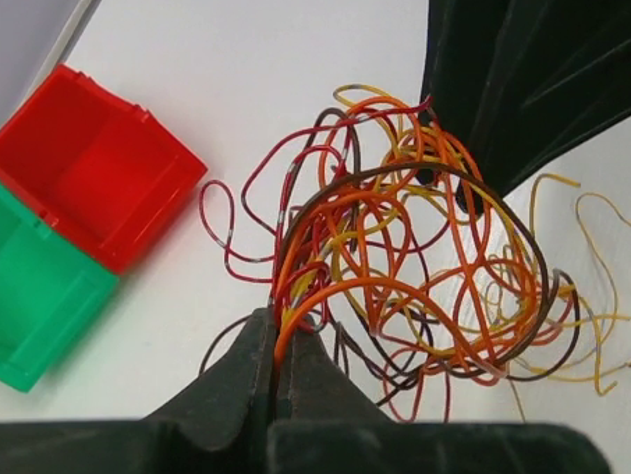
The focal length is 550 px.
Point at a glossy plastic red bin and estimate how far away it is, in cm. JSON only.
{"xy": [84, 155], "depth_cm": 55.8}
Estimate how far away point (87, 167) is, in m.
0.552
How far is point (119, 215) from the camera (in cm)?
51.2
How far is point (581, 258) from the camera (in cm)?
36.5
